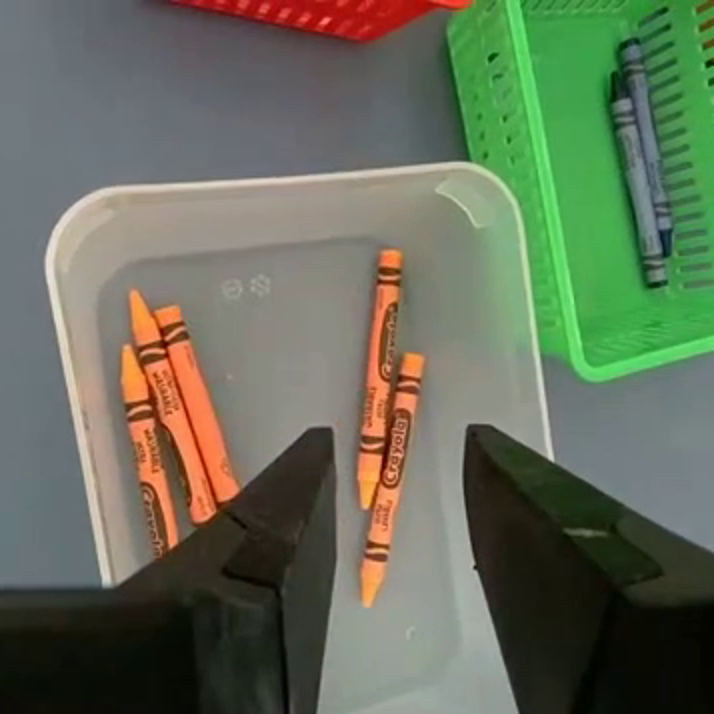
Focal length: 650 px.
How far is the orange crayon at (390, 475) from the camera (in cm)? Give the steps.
Real size ≈ 9.2 cm
Edge pixels: (366, 606), (414, 355)
Size in pixels = sqrt((414 - 366)^2 + (606 - 355)^2) = 256 px
Depth = focal length * real size / size in pixels = 650 * 9.2 / 256 = 23.4 cm
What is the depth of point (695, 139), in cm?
25.8
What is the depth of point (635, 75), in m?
0.267
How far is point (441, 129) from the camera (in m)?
0.250
